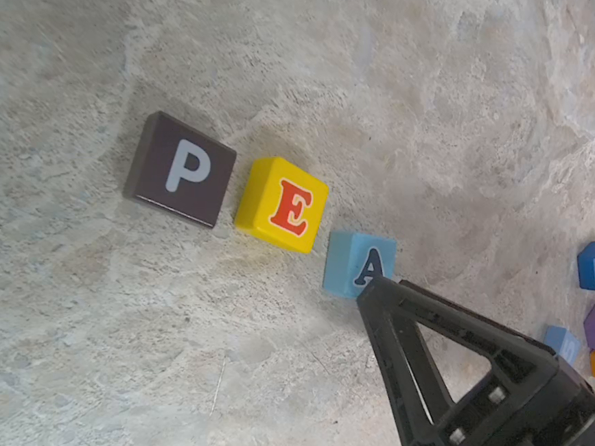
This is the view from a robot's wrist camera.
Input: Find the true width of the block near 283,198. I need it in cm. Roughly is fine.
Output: Maybe 3 cm.
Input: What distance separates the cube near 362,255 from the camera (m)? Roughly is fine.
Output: It's roughly 0.21 m from the lens.
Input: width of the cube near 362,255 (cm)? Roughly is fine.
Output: I'd estimate 3 cm.
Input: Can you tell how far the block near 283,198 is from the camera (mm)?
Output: Its depth is about 182 mm.
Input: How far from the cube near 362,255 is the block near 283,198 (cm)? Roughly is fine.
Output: Estimated: 5 cm.
